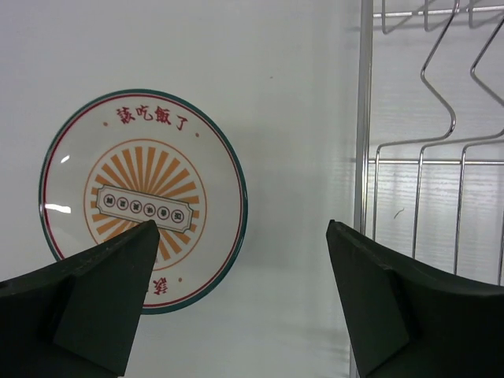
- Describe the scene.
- A round plate with a dark green rim and an orange sunburst design lies on a plain pale surface. To its right is a light-coloured wire rack. Two dark gripper fingers reach in from the lower edges of the view.
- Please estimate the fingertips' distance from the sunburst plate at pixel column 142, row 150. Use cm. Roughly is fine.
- 17 cm
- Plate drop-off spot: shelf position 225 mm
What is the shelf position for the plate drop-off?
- The plate drop-off is at shelf position 225 mm.
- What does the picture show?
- A robot gripper's view of a decorated plate and a wire rack on a pale surface.
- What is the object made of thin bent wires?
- It is a wire rack.
